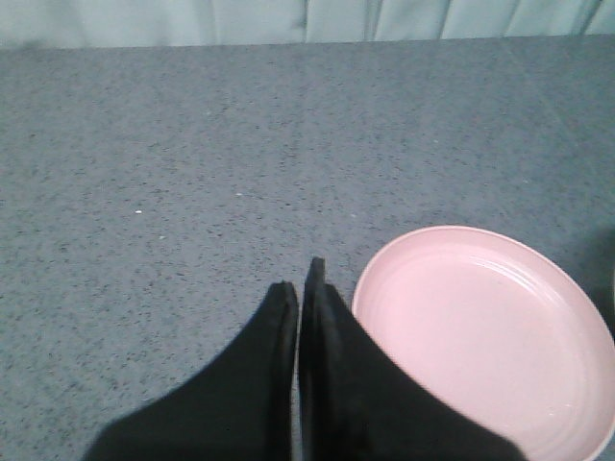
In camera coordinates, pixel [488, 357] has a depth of 367 mm.
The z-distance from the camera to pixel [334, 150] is 509 mm.
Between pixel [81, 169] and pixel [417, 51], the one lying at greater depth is pixel [417, 51].
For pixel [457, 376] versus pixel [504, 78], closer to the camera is pixel [457, 376].
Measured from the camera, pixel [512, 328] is 382 mm away.
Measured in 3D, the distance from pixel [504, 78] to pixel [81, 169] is 513 mm.
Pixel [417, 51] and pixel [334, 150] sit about 230 mm from each other.
